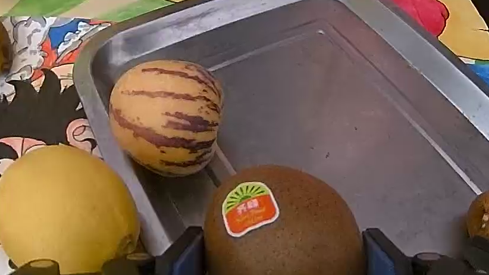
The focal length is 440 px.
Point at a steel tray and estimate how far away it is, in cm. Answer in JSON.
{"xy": [337, 89], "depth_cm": 24.8}
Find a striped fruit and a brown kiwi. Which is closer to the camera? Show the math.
Striped fruit: pixel (165, 105), depth ≈ 16.9 cm
Brown kiwi: pixel (291, 274), depth ≈ 12.5 cm
Compare the depths: 12.5 < 16.9
Closer to the camera: brown kiwi
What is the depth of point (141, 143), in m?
0.170
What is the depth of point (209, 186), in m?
0.199
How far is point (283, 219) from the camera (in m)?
0.134
